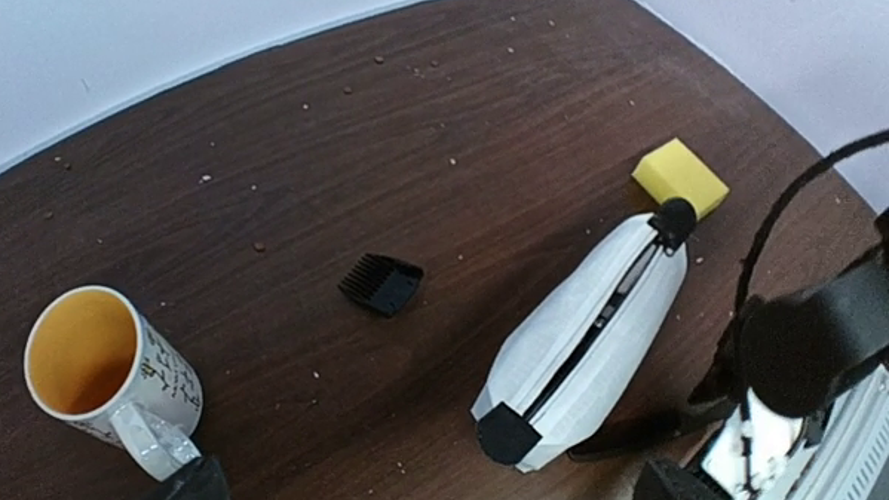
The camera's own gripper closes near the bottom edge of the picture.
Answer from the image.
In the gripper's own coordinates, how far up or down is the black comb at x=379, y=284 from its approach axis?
12.0 centimeters down.
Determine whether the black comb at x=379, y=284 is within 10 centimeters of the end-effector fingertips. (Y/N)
N.
